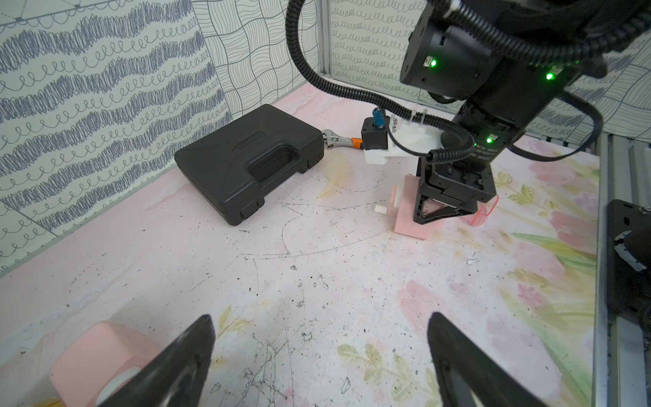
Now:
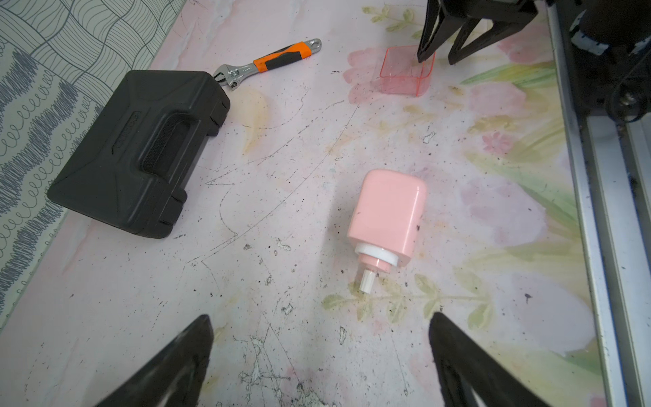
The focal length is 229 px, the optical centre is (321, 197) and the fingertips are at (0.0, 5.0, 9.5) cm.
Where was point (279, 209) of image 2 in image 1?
[330, 252]
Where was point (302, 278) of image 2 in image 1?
[329, 317]
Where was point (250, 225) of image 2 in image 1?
[303, 252]
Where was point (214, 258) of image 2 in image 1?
[264, 262]
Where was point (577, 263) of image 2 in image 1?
out of view
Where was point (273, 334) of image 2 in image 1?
[287, 351]
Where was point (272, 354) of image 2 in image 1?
[280, 367]
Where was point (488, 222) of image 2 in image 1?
[505, 358]
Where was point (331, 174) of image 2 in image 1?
[382, 248]
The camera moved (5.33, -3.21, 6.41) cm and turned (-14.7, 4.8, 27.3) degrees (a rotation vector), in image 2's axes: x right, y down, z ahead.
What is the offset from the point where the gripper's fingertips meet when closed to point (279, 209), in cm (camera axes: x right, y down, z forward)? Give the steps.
Same point in image 1: (330, 252)
Lens distortion: small
Without the rotation = (330, 252) rotated by (14.7, -4.8, -27.3) degrees = (321, 189)
Parallax in x = 321 - 279 = 42 px
Pixels from centre = 321 - 321 = 0 px
Depth = (focal length * move right - pixels from centre * move ahead) / parallax = (229 * 5.33 - 0 * 6.41) / 42 = (1220.57 - 0) / 42 = 1220.57 / 42 = 29.1 cm
Right of the camera = (x - centre x) * depth / focal length = (279 - 321) * 29.1 / 229 = -5.3 cm
Down from the camera = (y - centre y) * depth / focal length = (209 - 197) * 29.1 / 229 = 1.5 cm
From the fingertips = (right, down, depth) - fingertips = (-5.3, 1.5, 29.1) - (0.0, 5.0, 9.5) = (-5.3, -3.5, 19.6) cm
Between the fingers? no
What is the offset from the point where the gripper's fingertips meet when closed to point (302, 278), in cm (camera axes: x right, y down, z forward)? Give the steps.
Same point in image 1: (329, 317)
Lens distortion: small, but non-square pixels can throw off triangulation
Depth ~ 25.9 cm
Right of the camera ~ -2.1 cm
Down from the camera ~ 8.6 cm
From the fingertips = (right, down, depth) - fingertips = (-2.1, 8.6, 25.9) - (0.0, 5.0, 9.5) = (-2.1, 3.6, 16.4) cm
Between the fingers? no
